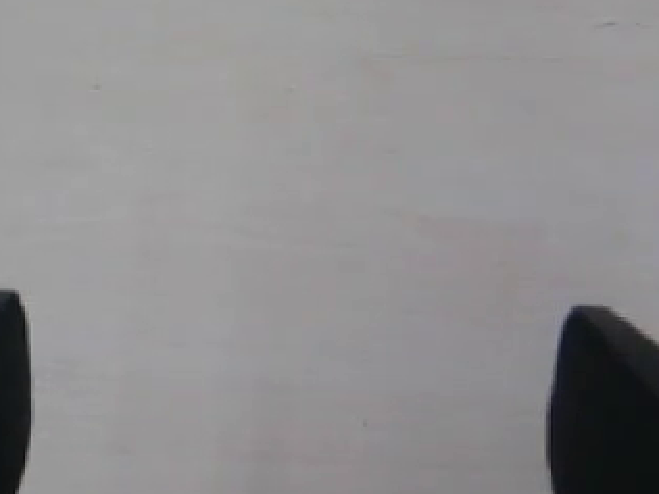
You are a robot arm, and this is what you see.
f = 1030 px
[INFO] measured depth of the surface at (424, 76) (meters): 0.360
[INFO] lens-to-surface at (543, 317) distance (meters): 0.343
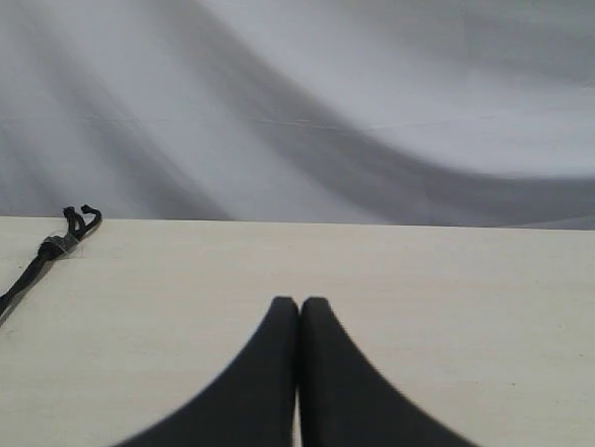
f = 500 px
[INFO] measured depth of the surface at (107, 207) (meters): 0.947
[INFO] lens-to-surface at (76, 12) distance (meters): 0.757
